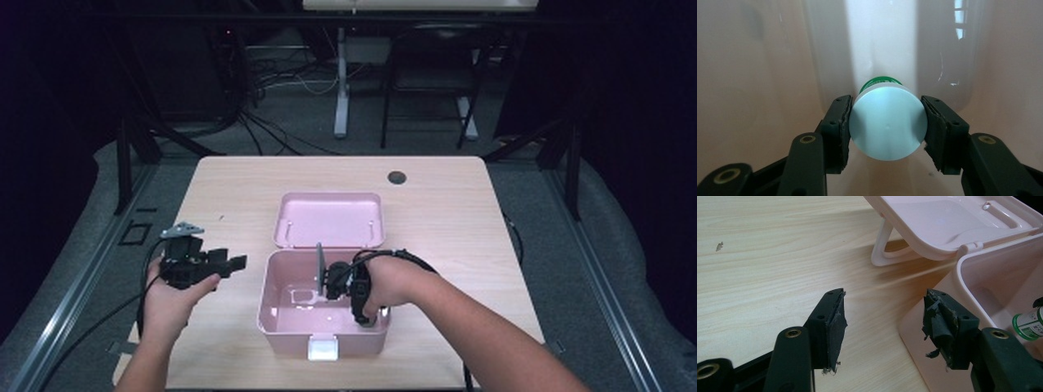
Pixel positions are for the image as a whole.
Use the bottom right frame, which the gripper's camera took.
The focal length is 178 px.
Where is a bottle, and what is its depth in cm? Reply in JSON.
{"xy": [1030, 325], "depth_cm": 23.0}
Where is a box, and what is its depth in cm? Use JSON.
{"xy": [934, 334], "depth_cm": 8.1}
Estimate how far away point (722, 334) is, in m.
0.182
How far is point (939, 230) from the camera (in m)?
0.211
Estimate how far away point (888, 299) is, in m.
0.255
